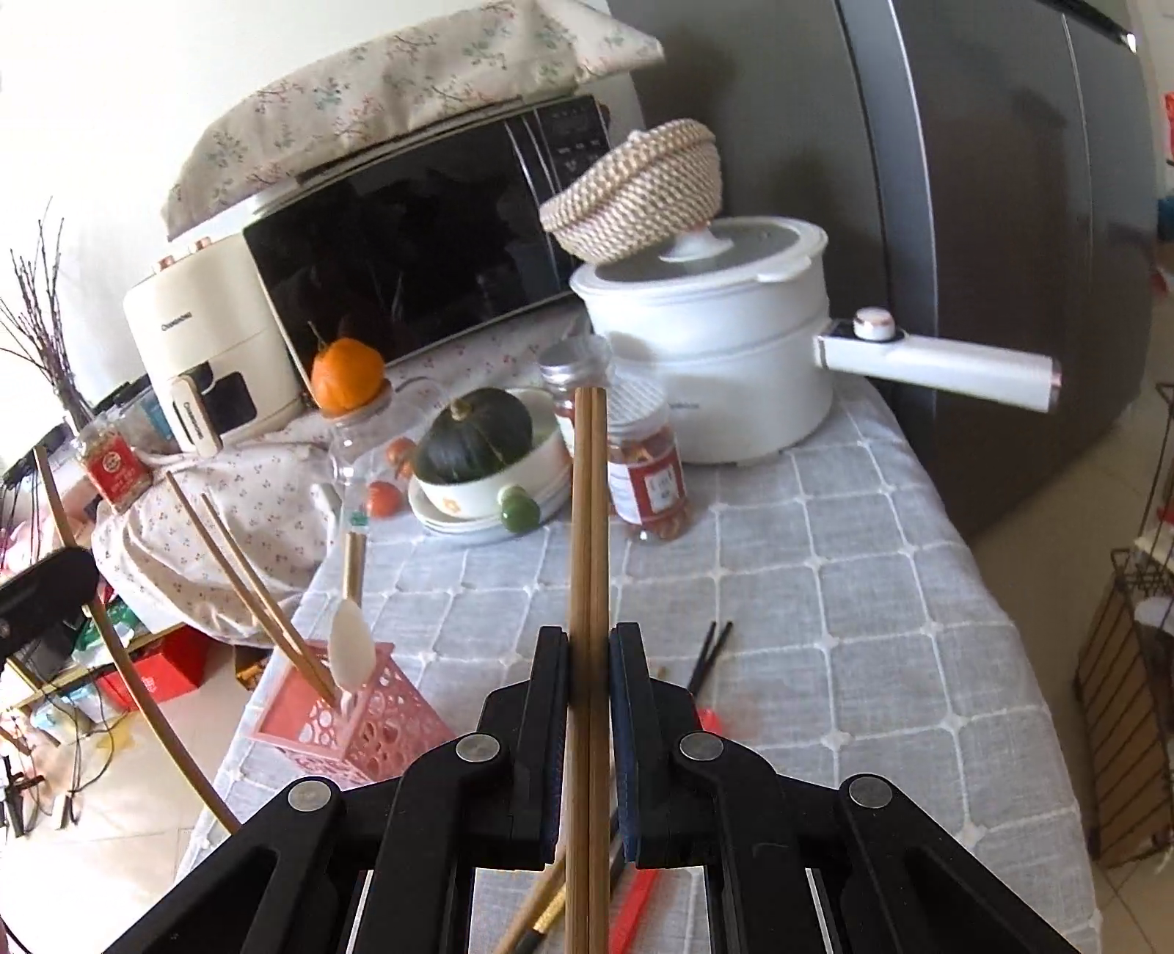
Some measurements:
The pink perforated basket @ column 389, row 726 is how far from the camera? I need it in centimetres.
I'd say 26.4 centimetres.
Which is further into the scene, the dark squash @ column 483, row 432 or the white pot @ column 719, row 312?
The dark squash is further away.
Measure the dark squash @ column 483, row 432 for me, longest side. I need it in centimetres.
Maybe 11.8 centimetres.
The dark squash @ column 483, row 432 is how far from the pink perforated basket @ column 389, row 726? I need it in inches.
I get 10.5 inches.
